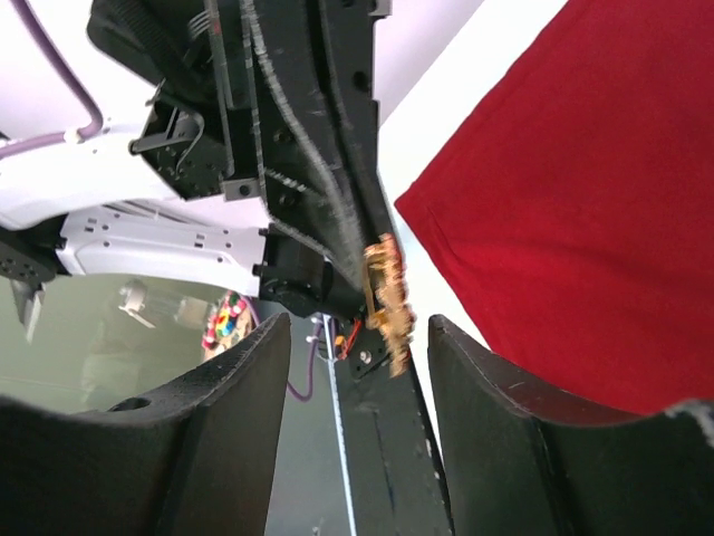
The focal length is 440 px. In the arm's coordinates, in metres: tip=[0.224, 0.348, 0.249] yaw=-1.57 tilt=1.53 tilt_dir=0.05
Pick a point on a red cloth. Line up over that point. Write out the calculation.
Red cloth: at (561, 211)
Going straight down, the gripper lands at: (644, 434)
Gap right in the image ~ 0.001 m
Gap up in the image ~ 0.182 m
Image right, in the arm's axes = (cos(yaw), sin(yaw)) = (cos(-1.57), sin(-1.57)) = (0.001, -1.000)
Image up, in the arm's axes = (-sin(yaw), cos(yaw)) = (1.000, 0.001)
Move = gap right * image right + gap up * image up = 0.001 * (0.001, -1.000) + 0.182 * (1.000, 0.001) = (0.182, -0.001) m
Target = tip + move = (0.224, 0.348) + (0.182, -0.001) = (0.406, 0.347) m
Distance to move = sqrt(0.182**2 + (-0.001)**2) = 0.182 m
Lined up already (within 0.02 m)? 0.182 >= 0.02, so no
